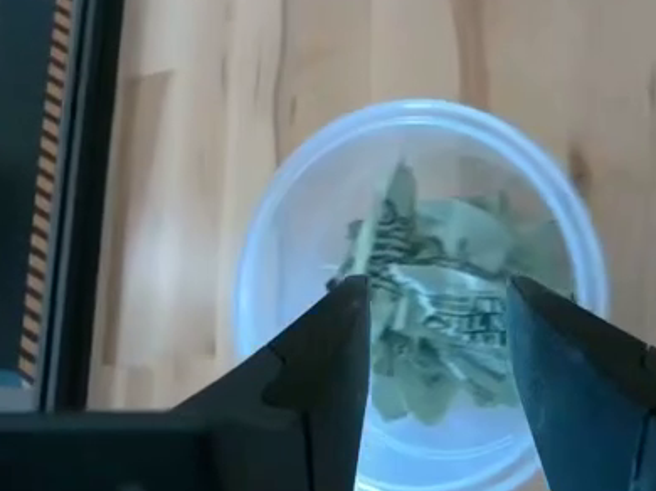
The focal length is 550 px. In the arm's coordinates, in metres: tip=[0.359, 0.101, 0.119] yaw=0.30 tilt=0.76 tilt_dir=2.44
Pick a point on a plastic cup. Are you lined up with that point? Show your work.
Plastic cup: pixel (461, 459)
Going straight down, the gripper lands at: (553, 326)
Error right in the picture ~ -0.014 m
Error up in the picture ~ -0.039 m
Picture right, in the arm's axes = (cos(yaw), sin(yaw)) = (cos(0.30), sin(0.30)) = (0.955, 0.296)
Picture up, in the arm's axes = (-sin(yaw), cos(yaw)) = (-0.296, 0.955)
Move = error right * picture right + error up * picture up = -0.014 * (0.955, 0.296) + (-0.039) * (-0.296, 0.955) = (-0.002, -0.041) m
Target = tip + move = (0.359, 0.101) + (-0.002, -0.041) = (0.357, 0.060) m
Length of the move = sqrt((-0.002)**2 + (-0.041)**2) = 0.041 m
Lined up (within 0.02 m)? 0.041 >= 0.02, so no
